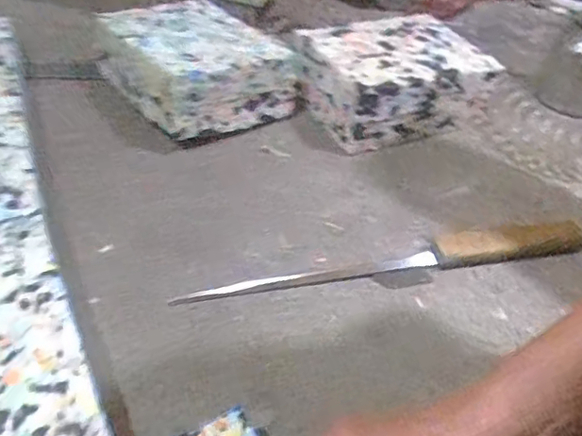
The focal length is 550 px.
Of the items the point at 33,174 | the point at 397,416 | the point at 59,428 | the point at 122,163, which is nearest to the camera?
the point at 397,416

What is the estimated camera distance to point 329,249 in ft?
1.77

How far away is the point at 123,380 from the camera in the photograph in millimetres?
416

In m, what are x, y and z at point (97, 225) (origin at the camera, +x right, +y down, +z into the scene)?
(-0.184, 0.007, 0.525)

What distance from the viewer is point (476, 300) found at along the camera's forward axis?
1.677 ft

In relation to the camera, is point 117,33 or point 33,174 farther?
point 117,33

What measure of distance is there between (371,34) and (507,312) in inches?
15.60

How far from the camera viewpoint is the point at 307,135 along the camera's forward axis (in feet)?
2.23

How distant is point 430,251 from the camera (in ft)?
1.76

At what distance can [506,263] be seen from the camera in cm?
54.3

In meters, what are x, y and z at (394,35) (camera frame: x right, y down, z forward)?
(0.135, -0.237, 0.712)

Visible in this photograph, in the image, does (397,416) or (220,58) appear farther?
(220,58)

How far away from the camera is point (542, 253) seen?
556 mm

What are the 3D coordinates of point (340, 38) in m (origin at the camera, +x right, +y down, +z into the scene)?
(0.063, -0.228, 0.695)

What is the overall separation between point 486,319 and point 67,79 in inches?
23.14

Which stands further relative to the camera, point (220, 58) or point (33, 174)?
point (220, 58)

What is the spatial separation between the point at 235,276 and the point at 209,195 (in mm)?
109

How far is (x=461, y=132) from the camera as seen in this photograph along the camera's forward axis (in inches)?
28.12

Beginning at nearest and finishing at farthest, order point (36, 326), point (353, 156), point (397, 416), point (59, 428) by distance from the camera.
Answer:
point (397, 416), point (59, 428), point (36, 326), point (353, 156)

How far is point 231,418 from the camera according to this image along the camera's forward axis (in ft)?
1.18

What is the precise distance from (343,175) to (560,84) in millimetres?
363

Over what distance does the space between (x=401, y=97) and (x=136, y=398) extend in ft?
1.40

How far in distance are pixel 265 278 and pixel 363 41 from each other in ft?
1.17
